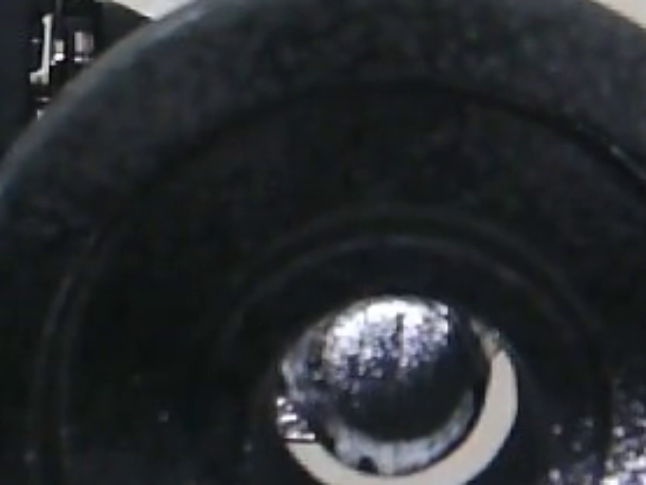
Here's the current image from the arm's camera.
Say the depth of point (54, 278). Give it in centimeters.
Estimated at 9.5 cm.
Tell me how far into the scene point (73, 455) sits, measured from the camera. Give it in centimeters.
Its depth is about 9.8 cm.
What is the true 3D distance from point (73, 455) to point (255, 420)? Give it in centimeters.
The distance is about 1.5 cm.
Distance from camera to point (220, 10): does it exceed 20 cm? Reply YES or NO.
NO
